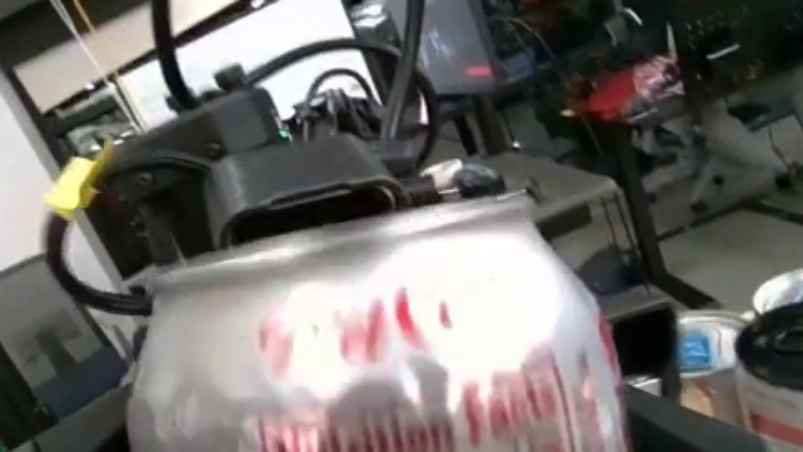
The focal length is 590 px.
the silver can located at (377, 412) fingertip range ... 4.8 cm
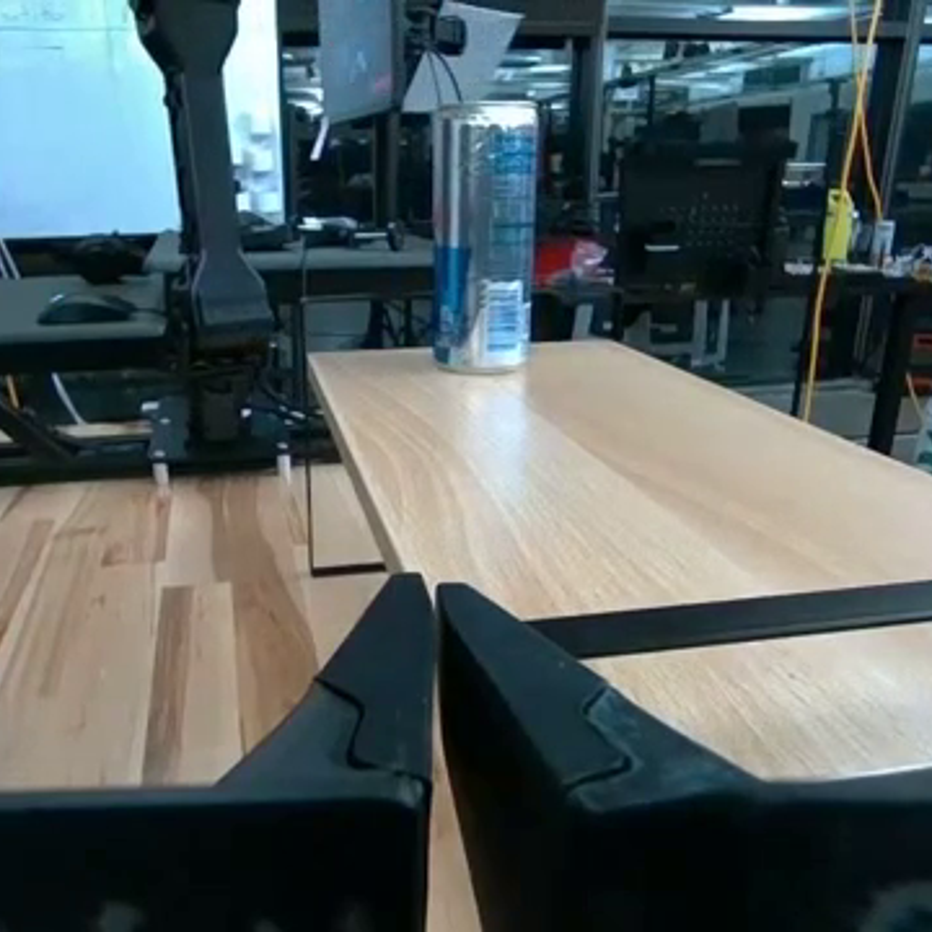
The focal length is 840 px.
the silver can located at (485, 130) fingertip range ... 37.0 cm
